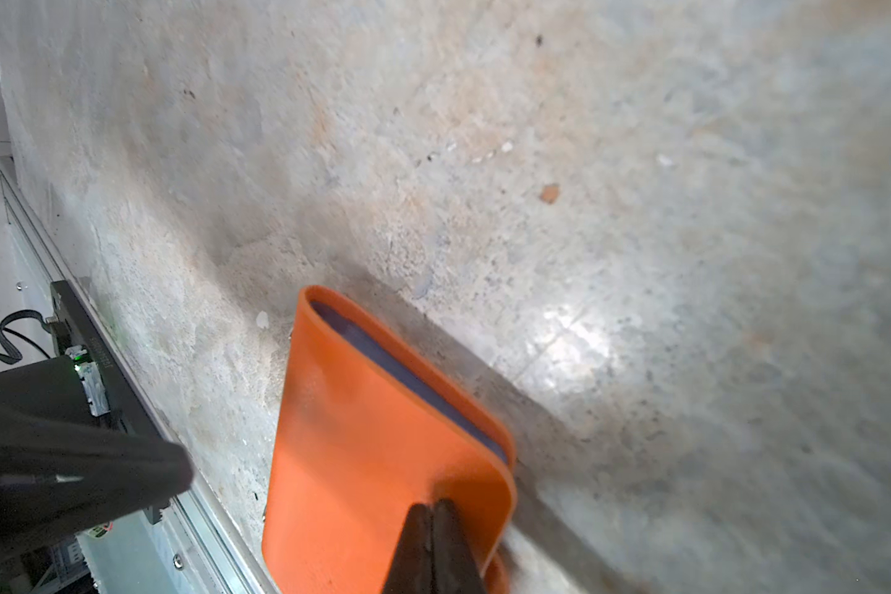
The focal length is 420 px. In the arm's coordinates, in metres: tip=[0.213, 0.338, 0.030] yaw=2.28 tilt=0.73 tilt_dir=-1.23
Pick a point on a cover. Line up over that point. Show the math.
Cover: pixel (365, 453)
Spot straight below the gripper: (463, 485)
Error right in the picture ≈ -0.020 m
Error up in the picture ≈ 0.008 m
Picture right, in the arm's axes = (cos(yaw), sin(yaw)) = (cos(2.28), sin(2.28)) = (-0.651, 0.759)
Picture up, in the arm's axes = (-sin(yaw), cos(yaw)) = (-0.759, -0.651)
Move = error right × picture right + error up × picture up = -0.020 × (-0.651, 0.759) + 0.008 × (-0.759, -0.651) = (0.007, -0.020) m
Goal = tip + move = (0.213, 0.338) + (0.007, -0.020) = (0.220, 0.318) m
Length of the move = √(0.007² + (-0.020)²) = 0.021 m
Already lined up (within 0.02 m)? 0.021 ≥ 0.02, so no
